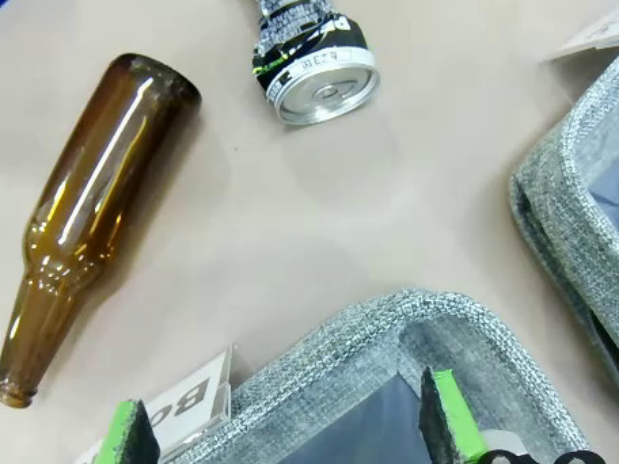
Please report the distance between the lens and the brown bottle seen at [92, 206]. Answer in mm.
214mm.
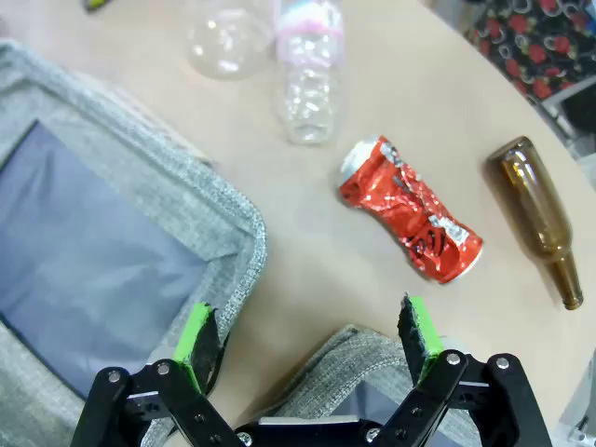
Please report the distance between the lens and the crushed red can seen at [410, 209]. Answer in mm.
244mm.
